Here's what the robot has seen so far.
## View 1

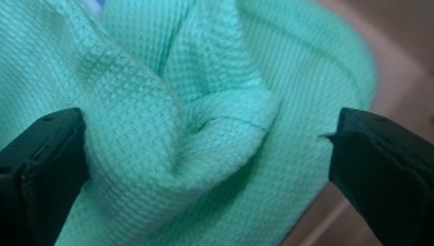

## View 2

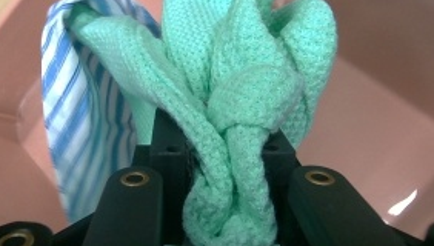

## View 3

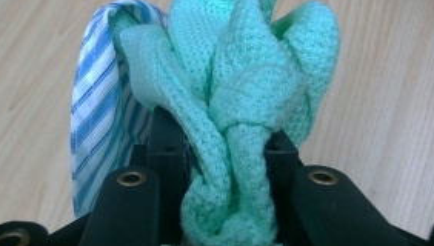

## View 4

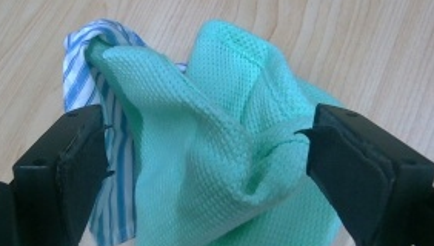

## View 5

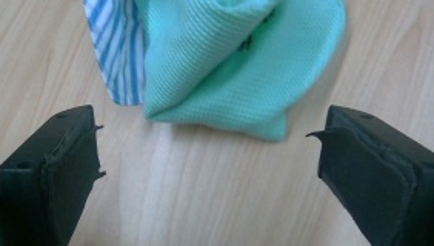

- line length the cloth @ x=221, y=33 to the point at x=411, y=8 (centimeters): 11.8
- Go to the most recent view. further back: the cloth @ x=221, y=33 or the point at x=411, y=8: point at x=411, y=8
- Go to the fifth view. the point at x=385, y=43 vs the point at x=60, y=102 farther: point at x=60, y=102
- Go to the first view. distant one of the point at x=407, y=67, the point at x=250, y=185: point at x=407, y=67
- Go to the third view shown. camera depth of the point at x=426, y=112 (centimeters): 20.9
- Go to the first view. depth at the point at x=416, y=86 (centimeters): 14.5
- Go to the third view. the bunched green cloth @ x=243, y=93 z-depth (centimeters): 9.0
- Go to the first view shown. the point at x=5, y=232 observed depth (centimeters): 6.1
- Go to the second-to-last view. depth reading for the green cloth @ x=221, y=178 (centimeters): 11.5
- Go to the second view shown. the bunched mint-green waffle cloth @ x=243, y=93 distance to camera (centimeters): 9.0
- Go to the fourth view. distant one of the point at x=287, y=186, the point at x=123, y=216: point at x=123, y=216
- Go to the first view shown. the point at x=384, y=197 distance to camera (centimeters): 8.0
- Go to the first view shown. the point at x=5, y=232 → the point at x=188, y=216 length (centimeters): 6.3
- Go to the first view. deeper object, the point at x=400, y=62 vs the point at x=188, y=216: point at x=400, y=62
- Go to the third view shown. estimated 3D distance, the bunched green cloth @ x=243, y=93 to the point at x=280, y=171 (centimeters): 2.3
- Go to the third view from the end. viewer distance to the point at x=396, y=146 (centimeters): 20.3
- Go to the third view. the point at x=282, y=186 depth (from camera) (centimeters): 8.6
